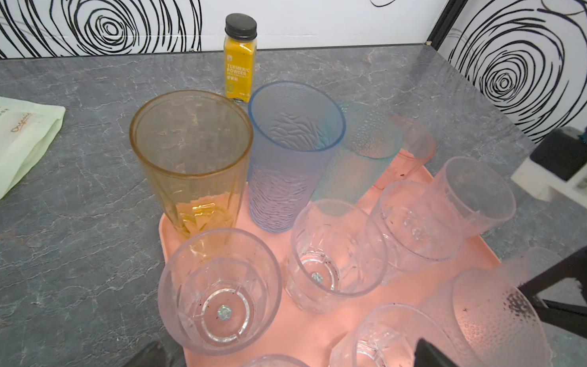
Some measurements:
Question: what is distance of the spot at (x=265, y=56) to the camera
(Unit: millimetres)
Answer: 534 millimetres

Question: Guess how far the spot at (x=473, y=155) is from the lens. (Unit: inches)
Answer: 19.1 inches

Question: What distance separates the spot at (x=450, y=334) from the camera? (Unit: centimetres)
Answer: 19.5 centimetres

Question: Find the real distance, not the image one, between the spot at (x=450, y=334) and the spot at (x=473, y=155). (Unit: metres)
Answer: 0.388 metres

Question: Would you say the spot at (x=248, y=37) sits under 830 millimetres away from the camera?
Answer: yes

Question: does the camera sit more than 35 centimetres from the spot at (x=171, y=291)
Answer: no

